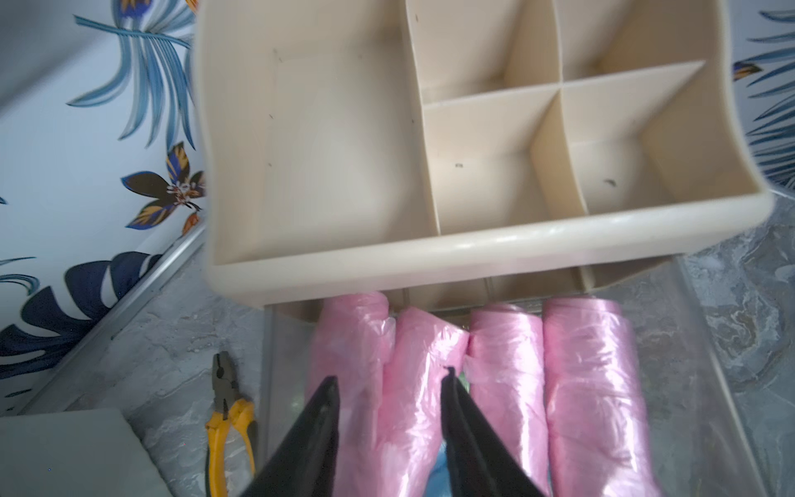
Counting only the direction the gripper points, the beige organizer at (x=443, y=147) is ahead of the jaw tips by 6.7 centimeters.
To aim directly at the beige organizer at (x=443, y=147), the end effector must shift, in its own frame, up.
